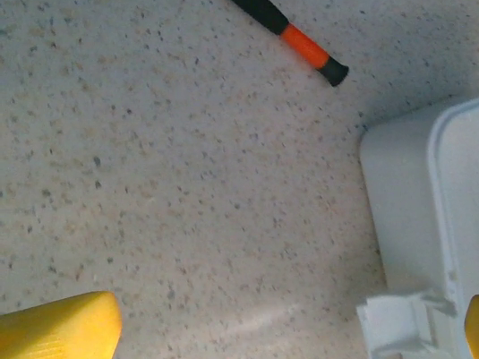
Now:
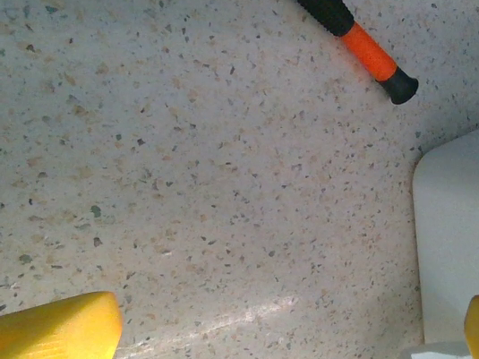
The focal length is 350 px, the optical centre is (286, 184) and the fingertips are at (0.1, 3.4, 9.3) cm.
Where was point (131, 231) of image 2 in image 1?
[123, 178]
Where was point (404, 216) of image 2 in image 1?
[356, 183]
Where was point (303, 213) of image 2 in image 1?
[262, 174]
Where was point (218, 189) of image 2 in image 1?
[190, 150]
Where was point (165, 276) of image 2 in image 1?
[150, 217]
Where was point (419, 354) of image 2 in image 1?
[374, 299]
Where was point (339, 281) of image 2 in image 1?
[301, 236]
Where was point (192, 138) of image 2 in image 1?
[168, 110]
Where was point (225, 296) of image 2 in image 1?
[199, 239]
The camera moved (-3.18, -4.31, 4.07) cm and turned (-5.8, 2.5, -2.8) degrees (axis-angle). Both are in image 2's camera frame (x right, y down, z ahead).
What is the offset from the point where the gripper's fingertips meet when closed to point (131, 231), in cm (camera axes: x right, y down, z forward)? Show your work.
Same point in image 1: (123, 178)
Lens distortion: small
With the camera's turn undone = (123, 178) rotated by (5.8, -2.5, 2.8) degrees = (104, 133)
Parallax in y = 133 - 231 = -98 px
Pixels from centre = 133 - 184 = -51 px
Depth = (focal length * move down - pixels from centre * move ahead) / parallax = (350 * (-4.31) - (-51) * 4.07) / (-98) = (-1508.5 - (-207.57)) / (-98) = -1300.93 / (-98) = 13.3 cm
Right of the camera = (x - centre x) * depth / focal length = (131 - 286) * 13.3 / 350 = -5.9 cm
Down from the camera = (y - centre y) * depth / focal length = (231 - 184) * 13.3 / 350 = 1.8 cm
Offset = (right, down, depth) - fingertips = (-5.9, 1.8, 13.3) - (0.1, 3.4, 9.3) = (-6.0, -1.6, 4.0) cm
Is that point where the fingertips would close? no
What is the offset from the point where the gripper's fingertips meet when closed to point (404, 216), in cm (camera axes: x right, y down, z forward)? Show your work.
Same point in image 1: (356, 183)
Lens distortion: small
With the camera's turn undone = (356, 183) rotated by (5.8, -2.5, 2.8) degrees = (341, 151)
Parallax in y = 151 - 216 = -65 px
Pixels from centre = 151 - 184 = -33 px
Depth = (focal length * move down - pixels from centre * move ahead) / parallax = (350 * (-4.31) - (-33) * 4.07) / (-65) = (-1508.5 - (-134.31)) / (-65) = -1374.19 / (-65) = 21.1 cm
Right of the camera = (x - centre x) * depth / focal length = (404 - 286) * 21.1 / 350 = 7.1 cm
Down from the camera = (y - centre y) * depth / focal length = (216 - 184) * 21.1 / 350 = 1.9 cm
Offset = (right, down, depth) - fingertips = (7.1, 1.9, 21.1) - (0.1, 3.4, 9.3) = (7.0, -1.5, 11.8) cm
Is that point where the fingertips would close? no
